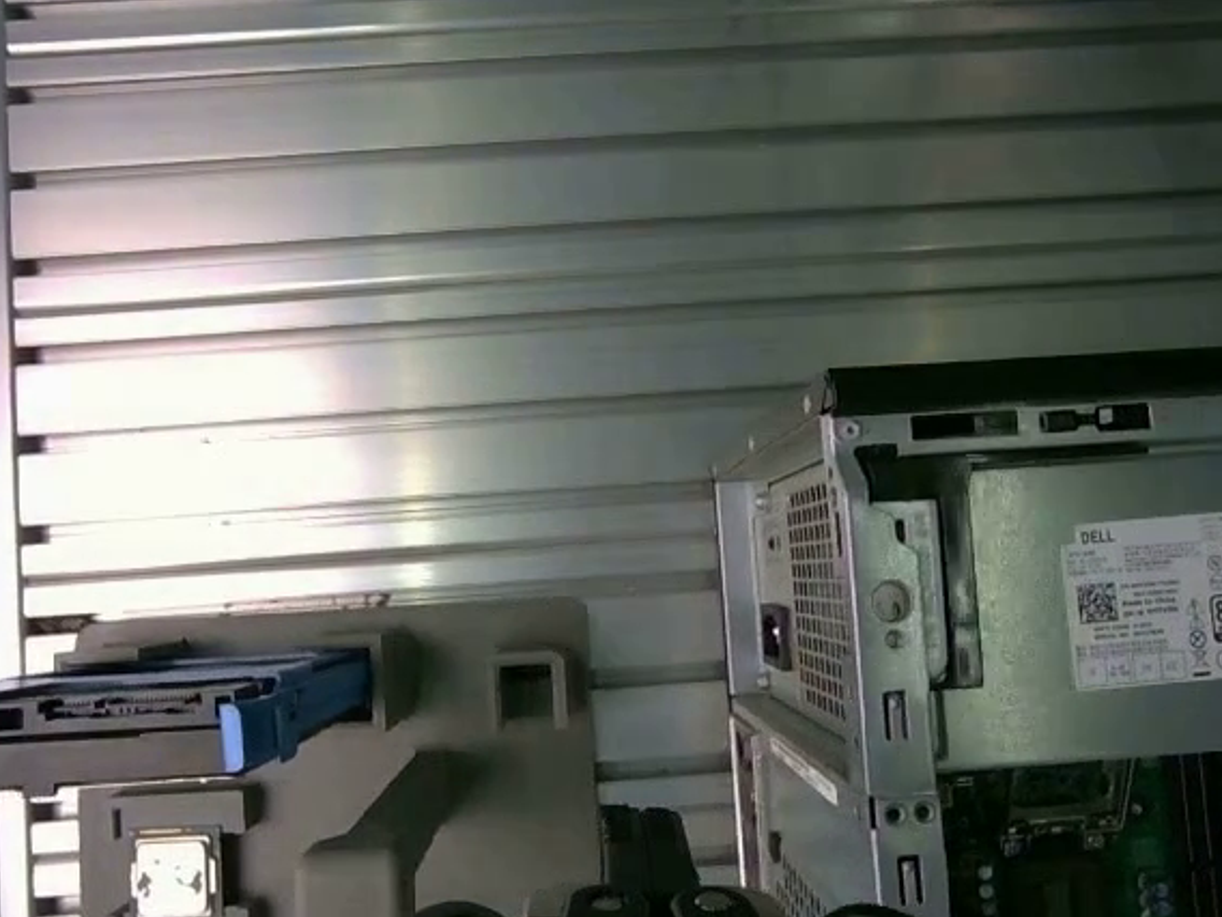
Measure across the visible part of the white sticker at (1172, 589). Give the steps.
Physical span: about 4.1 cm
Opposite edges: (1167, 519), (1180, 680)
Span in pixels = sqrt((1180 - 1167)^2 + (680 - 519)^2) = 162 px
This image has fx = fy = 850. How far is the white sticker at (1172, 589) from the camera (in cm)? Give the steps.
Distance = focal length * physical span / span in pixels = 850 * 4.1 / 162 = 21.5 cm
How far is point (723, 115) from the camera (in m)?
0.385
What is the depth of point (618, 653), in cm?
37.0
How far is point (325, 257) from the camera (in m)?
0.378
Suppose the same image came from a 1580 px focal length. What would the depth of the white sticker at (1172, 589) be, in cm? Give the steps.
Distance = focal length * physical span / span in pixels = 1580 * 4.1 / 162 = 40.0 cm
